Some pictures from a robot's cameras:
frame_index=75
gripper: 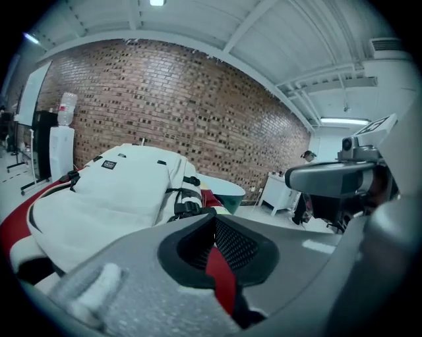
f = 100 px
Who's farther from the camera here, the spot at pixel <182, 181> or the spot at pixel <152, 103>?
The spot at pixel <152, 103> sits farther back.

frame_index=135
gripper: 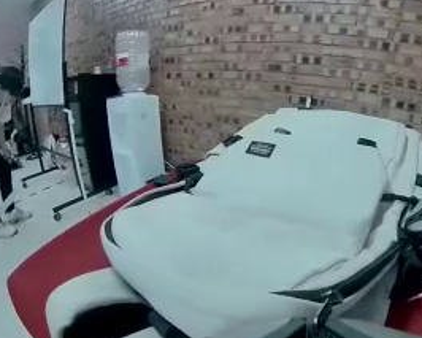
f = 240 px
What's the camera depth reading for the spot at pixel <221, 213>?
Approximately 277 mm.

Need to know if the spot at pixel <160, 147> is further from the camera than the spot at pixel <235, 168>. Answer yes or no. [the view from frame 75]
No

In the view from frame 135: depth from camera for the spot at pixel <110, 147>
Estimated at 2307 mm.

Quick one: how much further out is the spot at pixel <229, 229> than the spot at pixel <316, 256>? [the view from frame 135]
by 69 mm

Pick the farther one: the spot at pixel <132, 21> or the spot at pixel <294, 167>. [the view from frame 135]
The spot at pixel <132, 21> is farther.

